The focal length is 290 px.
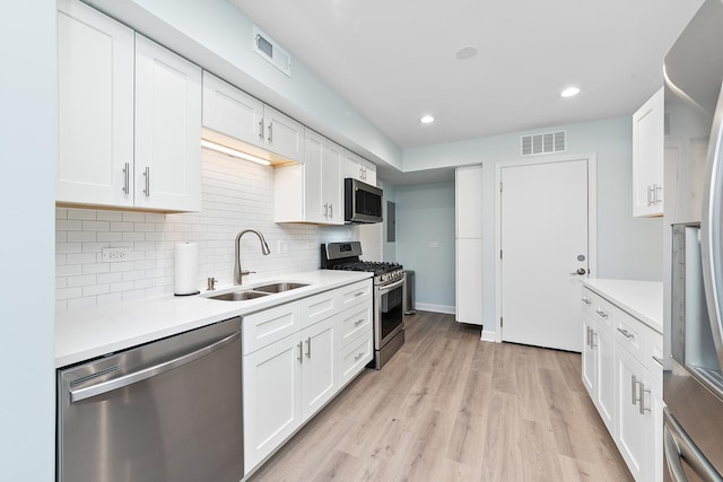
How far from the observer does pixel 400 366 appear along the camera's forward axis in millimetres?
2973

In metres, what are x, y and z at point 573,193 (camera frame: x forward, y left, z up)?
(3.31, -2.38, 0.53)

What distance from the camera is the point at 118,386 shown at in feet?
3.25

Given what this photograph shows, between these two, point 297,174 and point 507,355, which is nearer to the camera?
point 297,174

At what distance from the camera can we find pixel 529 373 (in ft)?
9.21

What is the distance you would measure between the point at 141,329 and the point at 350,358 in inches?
66.3

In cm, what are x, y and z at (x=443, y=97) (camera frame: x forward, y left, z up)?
(268, -74, 130)

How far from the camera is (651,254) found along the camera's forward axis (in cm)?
304

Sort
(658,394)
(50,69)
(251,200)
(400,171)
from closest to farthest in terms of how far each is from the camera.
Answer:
(50,69), (658,394), (251,200), (400,171)

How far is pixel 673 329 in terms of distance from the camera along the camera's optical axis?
702mm

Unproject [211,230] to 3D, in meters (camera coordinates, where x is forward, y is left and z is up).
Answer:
(2.04, 1.03, 0.07)

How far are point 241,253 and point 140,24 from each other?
1.42 metres

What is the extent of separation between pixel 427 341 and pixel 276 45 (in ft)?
11.1

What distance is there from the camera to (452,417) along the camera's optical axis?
213 cm

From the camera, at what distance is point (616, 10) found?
166 cm

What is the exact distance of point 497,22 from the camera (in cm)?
175

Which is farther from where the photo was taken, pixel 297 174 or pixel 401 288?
pixel 401 288

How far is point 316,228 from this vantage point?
3.18 m

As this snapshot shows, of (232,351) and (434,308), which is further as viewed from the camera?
(434,308)

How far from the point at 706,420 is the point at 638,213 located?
202cm

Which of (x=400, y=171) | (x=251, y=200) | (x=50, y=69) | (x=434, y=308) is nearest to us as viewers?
(x=50, y=69)

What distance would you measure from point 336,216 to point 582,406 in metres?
2.53

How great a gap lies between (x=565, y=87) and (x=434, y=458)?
2.99m
